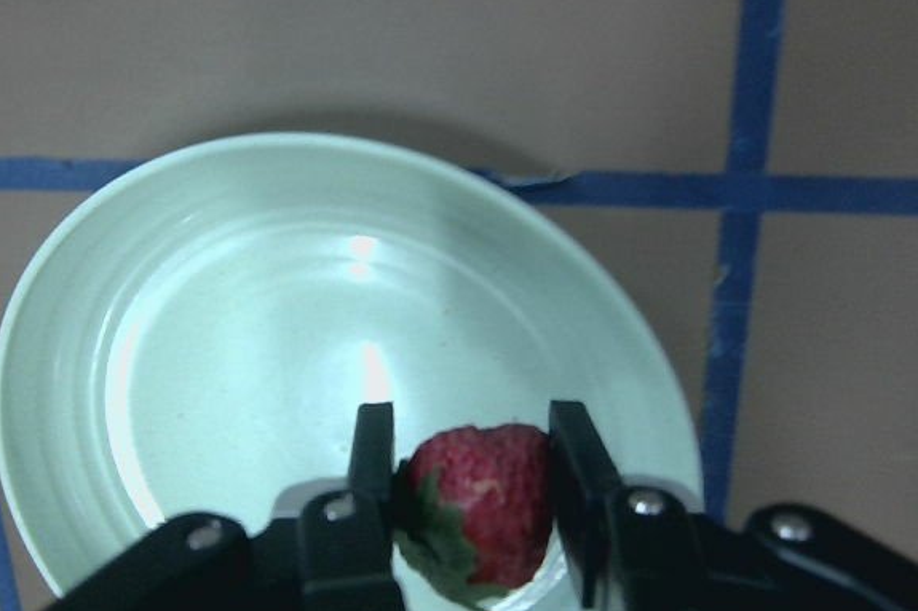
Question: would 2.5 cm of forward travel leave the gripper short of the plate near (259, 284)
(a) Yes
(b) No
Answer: (a)

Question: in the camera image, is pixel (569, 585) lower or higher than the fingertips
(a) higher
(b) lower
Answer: (b)

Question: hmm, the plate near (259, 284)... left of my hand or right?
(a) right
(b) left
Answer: (b)

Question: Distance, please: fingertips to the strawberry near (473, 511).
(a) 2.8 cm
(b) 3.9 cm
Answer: (a)

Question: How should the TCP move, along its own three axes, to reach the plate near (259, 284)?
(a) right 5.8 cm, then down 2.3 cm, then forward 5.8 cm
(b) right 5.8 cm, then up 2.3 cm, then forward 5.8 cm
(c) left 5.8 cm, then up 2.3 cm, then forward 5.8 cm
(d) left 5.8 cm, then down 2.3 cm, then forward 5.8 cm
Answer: (c)

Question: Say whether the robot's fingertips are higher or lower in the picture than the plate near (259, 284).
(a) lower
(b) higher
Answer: (a)

